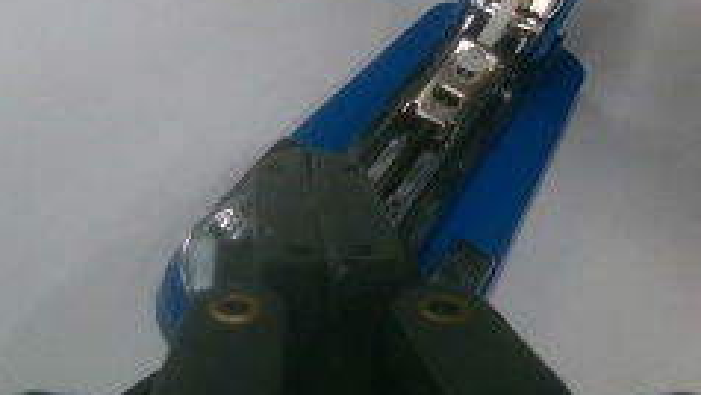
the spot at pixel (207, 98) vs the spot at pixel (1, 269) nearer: the spot at pixel (1, 269)
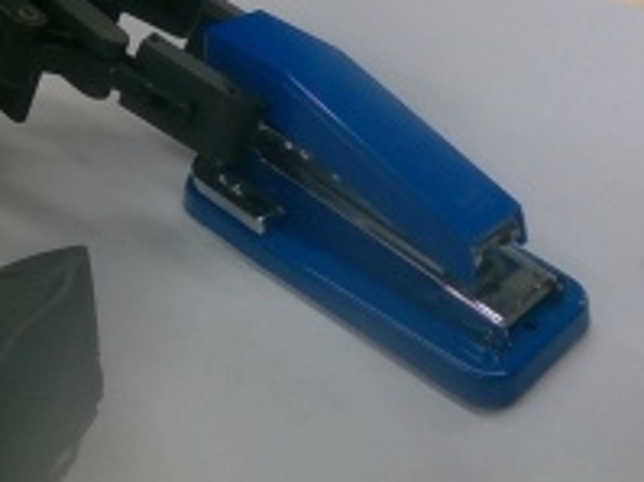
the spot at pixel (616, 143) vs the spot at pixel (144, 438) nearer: the spot at pixel (144, 438)
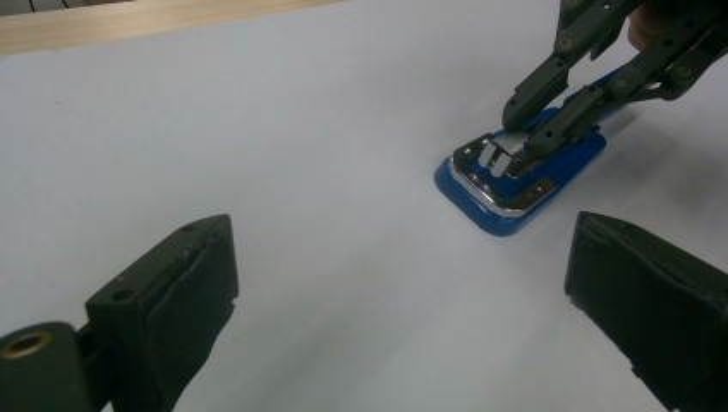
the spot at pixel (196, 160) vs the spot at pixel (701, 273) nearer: the spot at pixel (701, 273)
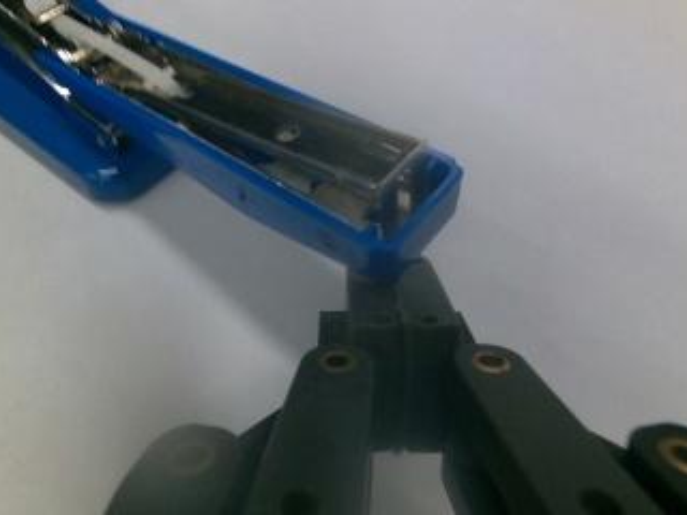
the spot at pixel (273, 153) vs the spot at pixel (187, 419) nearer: the spot at pixel (273, 153)
